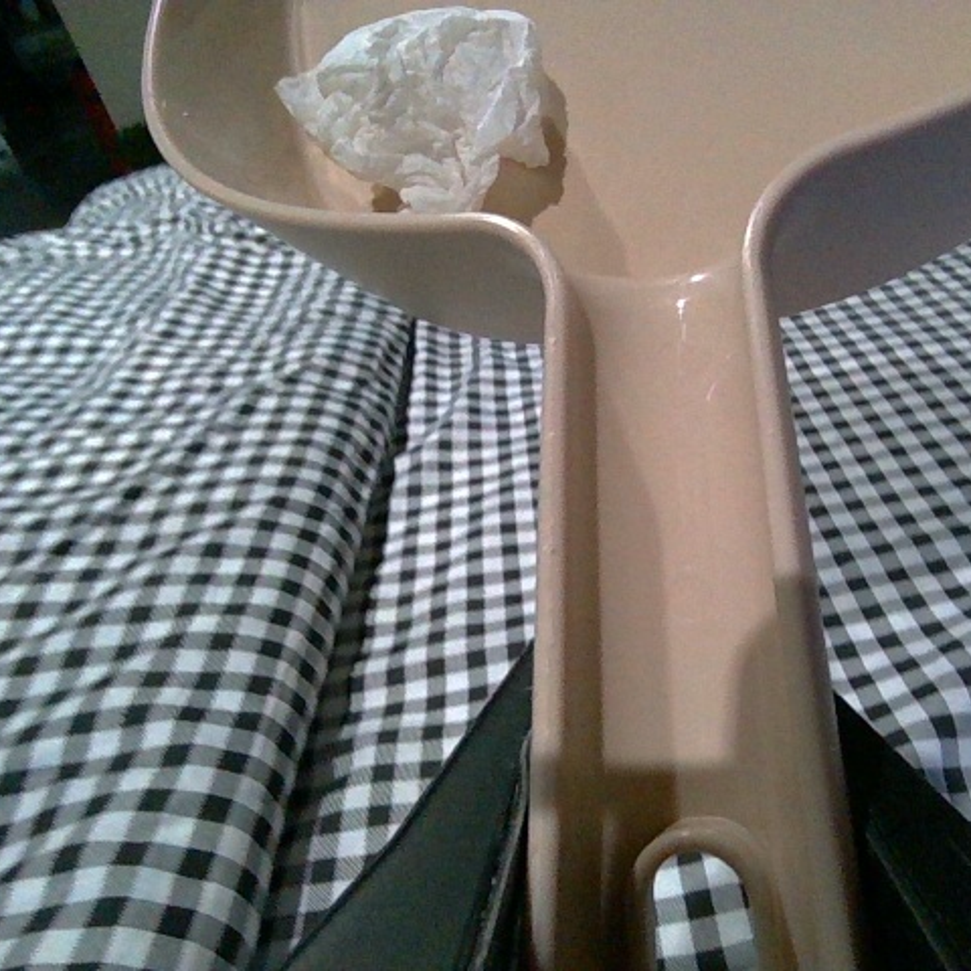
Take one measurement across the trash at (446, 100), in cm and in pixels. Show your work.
Physical size ≈ 5.3 cm
Endpoints: (342, 167), (536, 43)
Size in the image = √((536 - 342)² + (167 - 43)²) = 230 px
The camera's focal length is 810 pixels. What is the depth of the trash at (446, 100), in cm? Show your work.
Depth = focal length × physical size / size in the image = 810 × 5.3 / 230 = 18.7 cm
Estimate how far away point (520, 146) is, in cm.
18.2
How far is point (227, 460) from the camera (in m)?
0.472
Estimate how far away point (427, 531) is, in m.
0.518
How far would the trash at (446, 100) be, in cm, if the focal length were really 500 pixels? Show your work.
Depth = focal length × physical size / size in the image = 500 × 5.3 / 230 = 11.5 cm
